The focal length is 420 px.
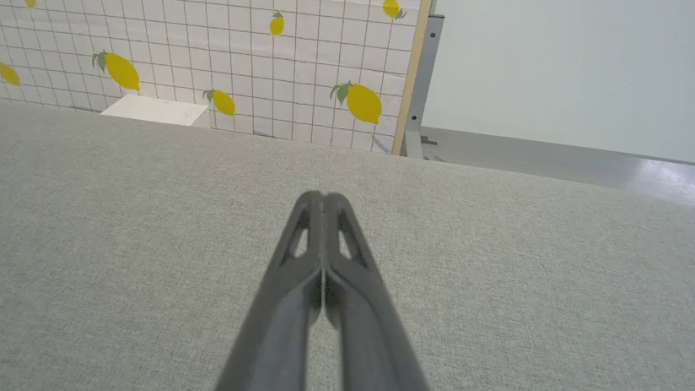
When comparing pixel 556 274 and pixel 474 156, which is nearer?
pixel 556 274

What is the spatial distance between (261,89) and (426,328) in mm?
786

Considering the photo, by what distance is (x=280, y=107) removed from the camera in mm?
967

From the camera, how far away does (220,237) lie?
0.315 m

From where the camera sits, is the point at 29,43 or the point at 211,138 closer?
the point at 211,138

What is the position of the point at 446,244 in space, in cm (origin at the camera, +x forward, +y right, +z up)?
(34.7, 7.9, -3.9)

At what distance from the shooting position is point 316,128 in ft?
3.254

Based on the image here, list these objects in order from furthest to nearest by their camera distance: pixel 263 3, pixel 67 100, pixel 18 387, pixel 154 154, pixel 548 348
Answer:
pixel 67 100, pixel 263 3, pixel 154 154, pixel 548 348, pixel 18 387

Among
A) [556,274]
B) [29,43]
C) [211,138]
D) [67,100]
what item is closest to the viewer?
[556,274]

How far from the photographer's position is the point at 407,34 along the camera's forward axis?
33.20 inches

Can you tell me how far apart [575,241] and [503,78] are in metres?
0.794

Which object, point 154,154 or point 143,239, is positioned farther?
point 154,154

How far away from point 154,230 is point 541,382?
277 millimetres

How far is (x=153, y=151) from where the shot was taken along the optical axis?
0.404 metres

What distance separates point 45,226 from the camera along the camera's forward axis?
11.72 inches

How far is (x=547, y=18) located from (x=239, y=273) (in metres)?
0.992

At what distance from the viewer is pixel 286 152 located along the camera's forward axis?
44.1 cm

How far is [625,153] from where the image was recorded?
1162 mm

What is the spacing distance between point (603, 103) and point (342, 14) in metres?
0.714

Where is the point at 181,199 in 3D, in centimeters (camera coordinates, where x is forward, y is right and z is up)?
(34.5, -14.1, -0.4)

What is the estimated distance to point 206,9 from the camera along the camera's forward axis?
845 millimetres

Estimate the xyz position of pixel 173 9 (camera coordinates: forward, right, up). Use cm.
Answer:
(84.9, -37.8, 40.5)

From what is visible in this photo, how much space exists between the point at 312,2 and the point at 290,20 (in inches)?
2.39
